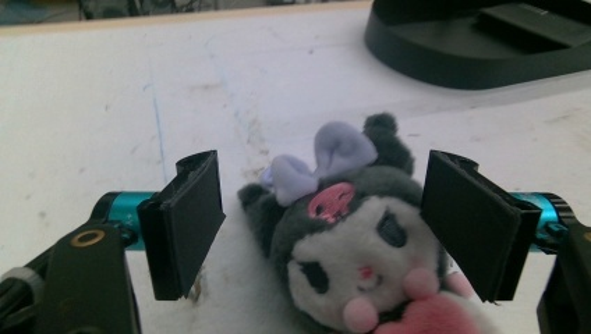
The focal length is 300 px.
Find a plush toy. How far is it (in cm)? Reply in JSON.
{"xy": [356, 253], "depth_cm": 9.9}
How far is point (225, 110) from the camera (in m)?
0.223
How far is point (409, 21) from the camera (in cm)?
34.8
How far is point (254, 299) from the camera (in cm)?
13.5
